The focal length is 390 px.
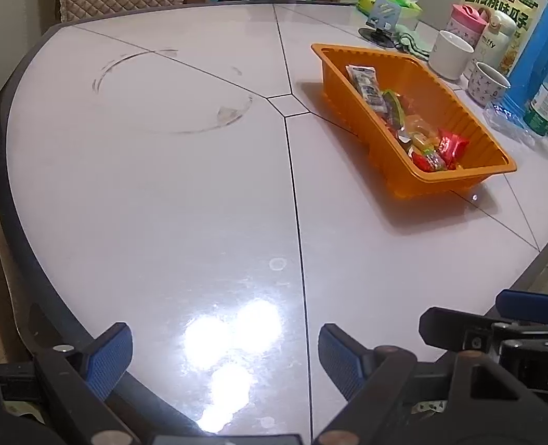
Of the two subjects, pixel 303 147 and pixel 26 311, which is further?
pixel 303 147

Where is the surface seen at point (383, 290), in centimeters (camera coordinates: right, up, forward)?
(10.9, -6.5, 36.7)

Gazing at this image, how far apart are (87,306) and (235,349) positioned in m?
0.126

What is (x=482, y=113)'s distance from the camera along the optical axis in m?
0.688

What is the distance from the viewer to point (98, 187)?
1.179 ft

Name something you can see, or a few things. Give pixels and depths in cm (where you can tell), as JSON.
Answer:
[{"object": "orange tray", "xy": [334, 62]}, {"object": "white round table", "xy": [158, 197], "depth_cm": 37.0}, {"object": "snack box", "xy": [501, 5], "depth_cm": 73.1}]

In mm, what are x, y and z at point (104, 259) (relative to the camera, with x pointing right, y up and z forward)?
(-147, -32, 315)

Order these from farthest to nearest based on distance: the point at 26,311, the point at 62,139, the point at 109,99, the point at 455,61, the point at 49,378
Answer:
the point at 455,61, the point at 109,99, the point at 62,139, the point at 26,311, the point at 49,378

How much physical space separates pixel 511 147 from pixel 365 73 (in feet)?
1.137

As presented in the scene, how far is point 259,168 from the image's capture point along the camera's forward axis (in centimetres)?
42.6

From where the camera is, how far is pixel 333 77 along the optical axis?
1.627 feet

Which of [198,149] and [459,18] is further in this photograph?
[459,18]

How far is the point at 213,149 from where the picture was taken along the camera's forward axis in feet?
1.406

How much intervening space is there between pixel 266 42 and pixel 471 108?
0.424 m

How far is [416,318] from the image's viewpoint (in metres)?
0.355

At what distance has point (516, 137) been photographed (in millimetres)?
666

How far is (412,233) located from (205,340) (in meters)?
0.260

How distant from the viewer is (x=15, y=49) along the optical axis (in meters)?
1.172
